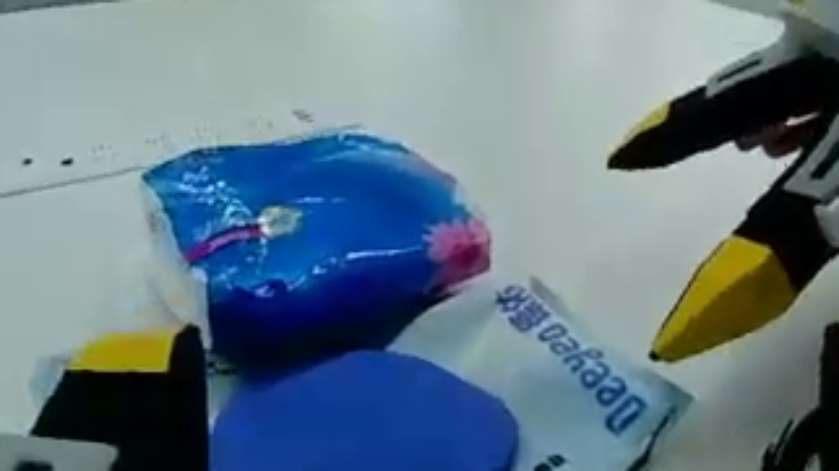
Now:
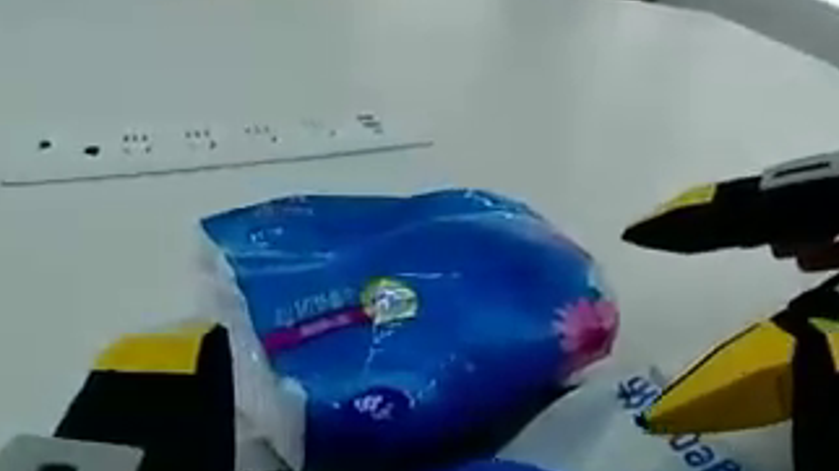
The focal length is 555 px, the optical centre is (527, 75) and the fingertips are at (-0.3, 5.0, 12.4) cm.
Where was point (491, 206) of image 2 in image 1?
[369, 146]
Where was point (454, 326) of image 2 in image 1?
[334, 238]
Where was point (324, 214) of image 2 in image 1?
[231, 160]
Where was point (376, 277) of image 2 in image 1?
[271, 203]
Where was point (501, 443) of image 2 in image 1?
[389, 338]
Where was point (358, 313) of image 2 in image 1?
[256, 230]
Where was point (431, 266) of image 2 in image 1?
[315, 193]
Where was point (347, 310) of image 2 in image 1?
[247, 228]
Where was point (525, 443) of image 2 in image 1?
[408, 339]
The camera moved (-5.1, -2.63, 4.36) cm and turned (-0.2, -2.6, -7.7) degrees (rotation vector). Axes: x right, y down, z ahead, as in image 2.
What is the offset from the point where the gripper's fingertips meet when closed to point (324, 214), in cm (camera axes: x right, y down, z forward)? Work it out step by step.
Same point in image 1: (231, 160)
Lens distortion: noticeable, but triangulation still works here
With the camera's turn undone = (231, 160) rotated by (0.2, 2.6, 7.7) degrees = (254, 118)
Parallax in y = 118 - 214 = -96 px
Pixels from centre = 118 - 75 = 43 px
Depth = (focal length * move down - pixels from centre * move ahead) / parallax = (555 * (-2.63) - 43 * 4.36) / (-96) = (-1459.65 - 187.48) / (-96) = -1647.13 / (-96) = 17.2 cm
Right of the camera ≈ -6.8 cm
Down from the camera ≈ 4.6 cm
From the fingertips = (right, down, depth) - fingertips = (-6.8, 4.6, 17.2) - (-0.3, 5.0, 12.4) = (-6.5, -0.4, 4.8) cm
Would closing now pinch that exact spot? no
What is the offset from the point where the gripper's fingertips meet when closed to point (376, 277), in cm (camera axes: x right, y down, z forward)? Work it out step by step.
Same point in image 1: (271, 203)
Lens distortion: noticeable, but triangulation still works here
With the camera's turn undone = (271, 203) rotated by (0.2, 2.6, 7.7) degrees = (287, 165)
Parallax in y = 165 - 277 = -112 px
Pixels from centre = 165 - 75 = 90 px
Depth = (focal length * move down - pixels from centre * move ahead) / parallax = (555 * (-2.63) - 90 * 4.36) / (-112) = (-1459.65 - 392.4) / (-112) = -1852.05 / (-112) = 16.5 cm
Right of the camera ≈ -4.8 cm
Down from the camera ≈ 6.5 cm
From the fingertips = (right, down, depth) - fingertips = (-4.8, 6.5, 16.5) - (-0.3, 5.0, 12.4) = (-4.5, 1.5, 4.1) cm
Would closing now pinch that exact spot? no
